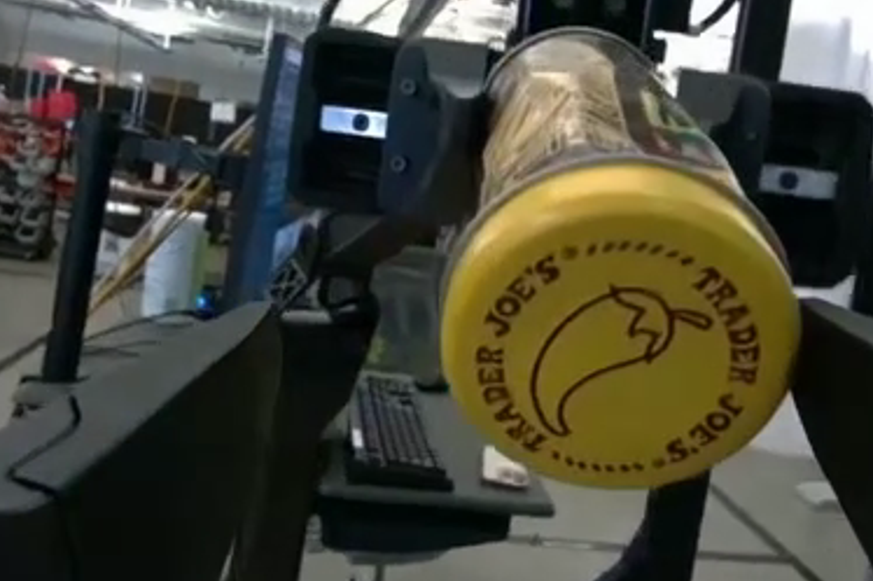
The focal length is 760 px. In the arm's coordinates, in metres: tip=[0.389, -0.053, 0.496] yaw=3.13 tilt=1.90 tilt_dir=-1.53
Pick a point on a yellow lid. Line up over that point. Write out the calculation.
Yellow lid: pixel (617, 327)
Going straight down, the gripper lands at: (534, 330)
Gap right in the picture ~ 0.010 m
Gap up in the picture ~ -0.011 m
Picture right, in the arm's axes = (cos(yaw), sin(yaw)) = (cos(3.13), sin(3.13)) = (-1.000, 0.012)
Picture up, in the arm's axes = (-sin(yaw), cos(yaw)) = (-0.012, -1.000)
Move = gap right * picture right + gap up * picture up = 0.010 * (-1.000, 0.012) + (-0.011) * (-0.012, -1.000) = (-0.010, 0.011) m
Goal = tip + move = (0.389, -0.053) + (-0.010, 0.011) = (0.379, -0.042) m
Distance to move = sqrt((-0.010)**2 + 0.011**2) = 0.015 m
Lined up already (within 0.02 m)? 0.015 < 0.02, so yes
